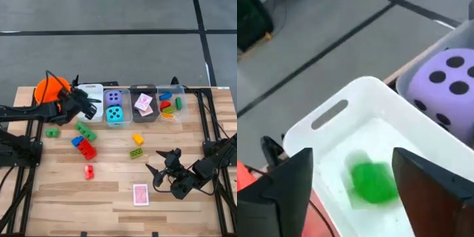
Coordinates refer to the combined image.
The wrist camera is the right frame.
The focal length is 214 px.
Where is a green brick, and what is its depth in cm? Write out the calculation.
Position in the image: (373, 183)
Endpoints: (371, 162), (376, 203)
Apparent size = √((376 - 371)² + (203 - 162)²) = 41 px
Physical size ≈ 4.9 cm
Distance = focal length · physical size / apparent size = 214 · 4.9 / 41 = 25.6 cm
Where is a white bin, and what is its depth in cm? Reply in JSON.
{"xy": [407, 137], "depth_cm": 27.8}
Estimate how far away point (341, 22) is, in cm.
201.9
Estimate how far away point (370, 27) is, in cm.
182.6
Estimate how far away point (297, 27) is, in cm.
225.0
